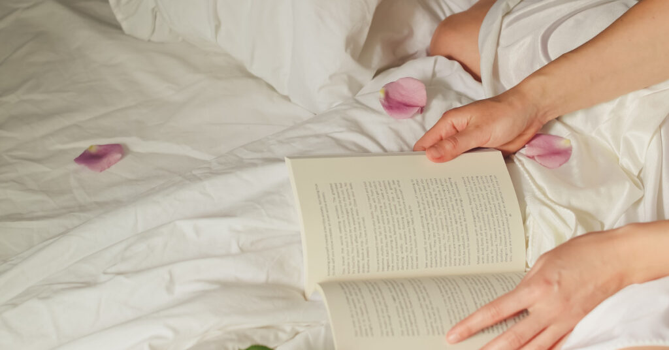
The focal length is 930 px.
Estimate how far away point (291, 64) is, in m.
1.017
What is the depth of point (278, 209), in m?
0.871
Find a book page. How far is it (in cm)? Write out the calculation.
Pixel: (407, 216)
Edge pixels: (300, 214), (521, 220)
Apparent size = √((521 − 300)² + (220 − 214)²) = 221 px
Real size ≈ 20.0 cm
Depth = focal length × real size / apparent size = 930 × 20.0 / 221 = 84.2 cm
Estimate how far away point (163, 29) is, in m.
1.079
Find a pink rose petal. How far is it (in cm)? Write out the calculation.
Pixel: (549, 150)
Edge pixels: (523, 148), (570, 152)
Apparent size = √((570 − 523)² + (152 − 148)²) = 47 px
Real size ≈ 4.7 cm
Depth = focal length × real size / apparent size = 930 × 4.7 / 47 = 93.0 cm
